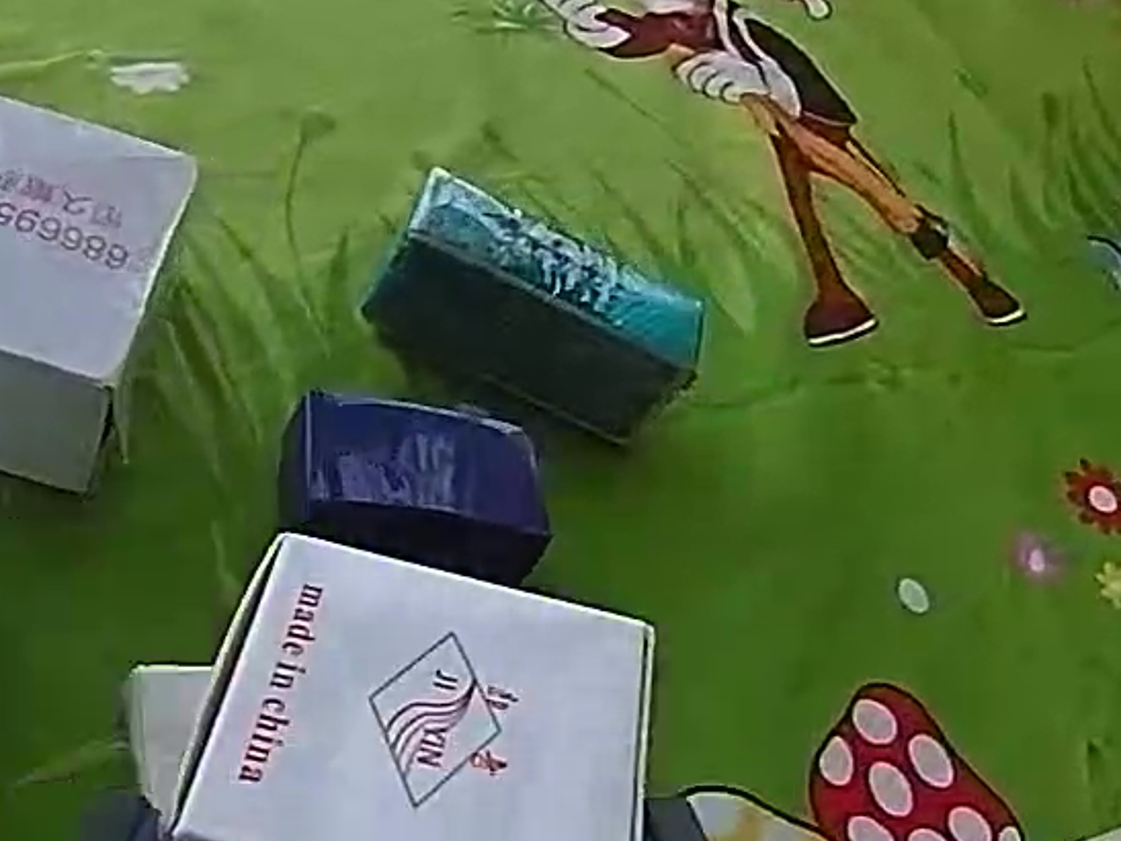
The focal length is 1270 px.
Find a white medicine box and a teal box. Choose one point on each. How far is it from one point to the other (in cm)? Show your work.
White medicine box: pixel (402, 839), depth ≈ 10.5 cm
Teal box: pixel (482, 294), depth ≈ 26.8 cm
Difference across the image ≈ 7.5 cm
Depth difference = 26.8 − 10.5 = 16.3 cm
Straight-line distance = √(difference across the image² + depth difference²) = √(7.5² + 16.3²) = 17.9 cm
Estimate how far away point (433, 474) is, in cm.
23.7
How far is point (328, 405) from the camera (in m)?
0.241
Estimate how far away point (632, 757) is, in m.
0.114
